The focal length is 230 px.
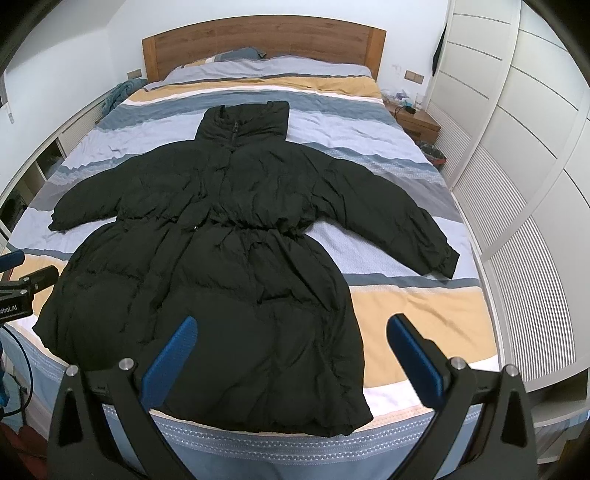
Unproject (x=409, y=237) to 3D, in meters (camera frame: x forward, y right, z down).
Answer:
(0.413, 0.234, -0.021)

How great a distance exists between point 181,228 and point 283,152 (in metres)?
0.312

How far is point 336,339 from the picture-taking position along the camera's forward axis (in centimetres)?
29.3

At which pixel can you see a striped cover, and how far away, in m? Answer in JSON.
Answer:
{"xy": [369, 122], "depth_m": 0.825}

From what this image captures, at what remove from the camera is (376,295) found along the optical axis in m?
0.374

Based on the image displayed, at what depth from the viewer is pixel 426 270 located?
1.304 feet

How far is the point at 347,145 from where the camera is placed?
66.6 centimetres

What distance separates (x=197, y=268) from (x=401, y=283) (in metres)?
0.358

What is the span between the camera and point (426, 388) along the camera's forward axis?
2.42 inches

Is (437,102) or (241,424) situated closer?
(241,424)

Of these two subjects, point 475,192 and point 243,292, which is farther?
point 475,192

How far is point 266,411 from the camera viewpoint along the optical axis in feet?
0.680

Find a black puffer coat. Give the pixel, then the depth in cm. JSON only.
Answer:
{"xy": [221, 259], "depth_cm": 32.1}

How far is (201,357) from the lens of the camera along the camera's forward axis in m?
0.230

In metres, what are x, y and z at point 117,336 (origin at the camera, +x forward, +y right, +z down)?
(0.233, -0.251, 0.126)

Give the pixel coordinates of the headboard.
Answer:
(264, 43)

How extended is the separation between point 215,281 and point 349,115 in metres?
0.915

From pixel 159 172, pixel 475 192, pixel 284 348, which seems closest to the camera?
pixel 284 348

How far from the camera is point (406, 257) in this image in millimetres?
405

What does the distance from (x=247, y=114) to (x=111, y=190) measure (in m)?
0.506
